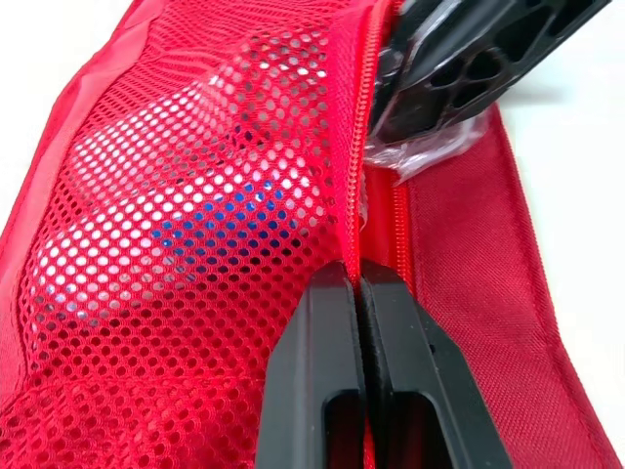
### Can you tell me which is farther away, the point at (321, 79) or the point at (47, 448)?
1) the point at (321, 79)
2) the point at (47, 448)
1

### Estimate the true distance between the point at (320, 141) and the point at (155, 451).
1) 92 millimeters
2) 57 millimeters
1

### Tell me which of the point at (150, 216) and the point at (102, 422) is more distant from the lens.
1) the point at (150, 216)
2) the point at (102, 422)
1

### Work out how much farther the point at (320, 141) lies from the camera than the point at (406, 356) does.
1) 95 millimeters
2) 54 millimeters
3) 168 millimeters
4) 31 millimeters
2

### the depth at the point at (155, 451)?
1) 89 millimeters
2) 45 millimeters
1

